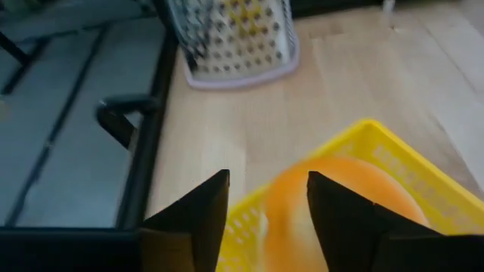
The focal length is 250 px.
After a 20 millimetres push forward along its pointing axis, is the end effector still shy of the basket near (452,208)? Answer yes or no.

yes

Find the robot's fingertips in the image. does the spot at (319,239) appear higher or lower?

lower

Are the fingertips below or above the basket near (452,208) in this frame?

above

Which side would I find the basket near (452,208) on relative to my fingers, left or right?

right

